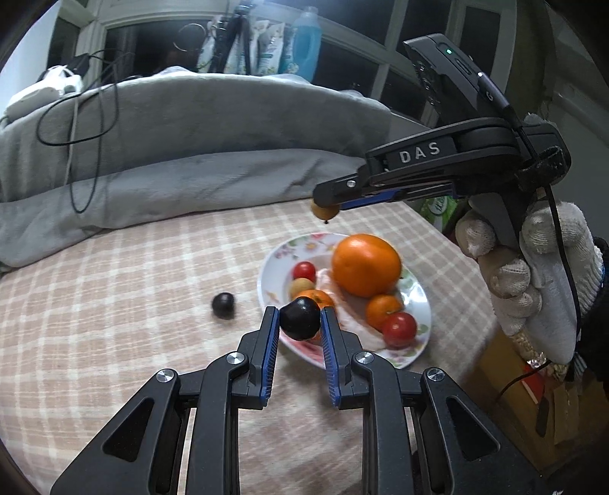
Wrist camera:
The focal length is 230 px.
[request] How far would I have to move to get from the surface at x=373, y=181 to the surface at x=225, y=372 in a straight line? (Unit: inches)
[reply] The segment joining the surface at x=373, y=181 and the surface at x=225, y=372 has a length of 4.4 inches.
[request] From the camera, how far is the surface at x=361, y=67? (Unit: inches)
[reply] Along the camera's viewing axis, the surface at x=361, y=67 is 41.9 inches out.
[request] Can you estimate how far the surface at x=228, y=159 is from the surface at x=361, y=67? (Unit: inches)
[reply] As the crow flies, the surface at x=361, y=67 to the surface at x=228, y=159 is 52.3 inches.
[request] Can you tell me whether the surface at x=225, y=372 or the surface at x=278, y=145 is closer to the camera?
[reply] Out of the surface at x=225, y=372 and the surface at x=278, y=145, closest to the camera is the surface at x=225, y=372.
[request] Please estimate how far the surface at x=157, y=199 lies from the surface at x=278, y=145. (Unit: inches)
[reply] Straight-line distance, the surface at x=157, y=199 to the surface at x=278, y=145: 8.6 inches.
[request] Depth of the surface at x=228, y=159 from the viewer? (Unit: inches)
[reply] In camera coordinates, the surface at x=228, y=159 has a depth of 12.8 inches.
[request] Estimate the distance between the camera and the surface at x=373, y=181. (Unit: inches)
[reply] In this image, the depth of the surface at x=373, y=181 is roughly 4.6 inches.
